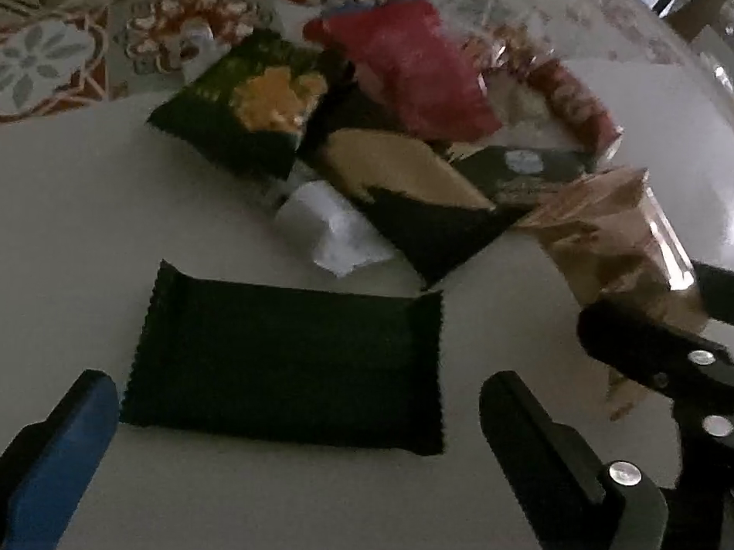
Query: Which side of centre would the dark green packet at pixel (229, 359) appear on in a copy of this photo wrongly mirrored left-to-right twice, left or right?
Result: left
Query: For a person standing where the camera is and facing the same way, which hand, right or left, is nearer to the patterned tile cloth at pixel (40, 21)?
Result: left
